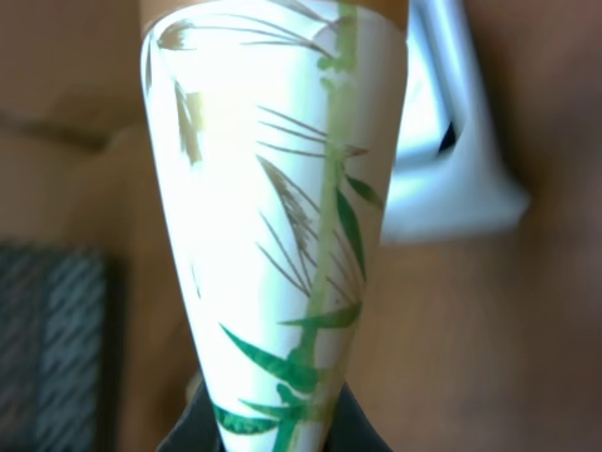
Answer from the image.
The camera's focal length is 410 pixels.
The distance from the camera to pixel [509, 404] comes out to 0.216m.
Out of pixel [394, 286] and pixel [83, 152], closest to the camera is pixel [394, 286].
Measured from the camera, pixel [242, 392] is 0.065m away.
Comparing pixel [405, 305] and pixel [3, 30], the smaller distance from the camera belongs to pixel [405, 305].
The camera sees pixel [489, 246] at a depth of 0.230m.
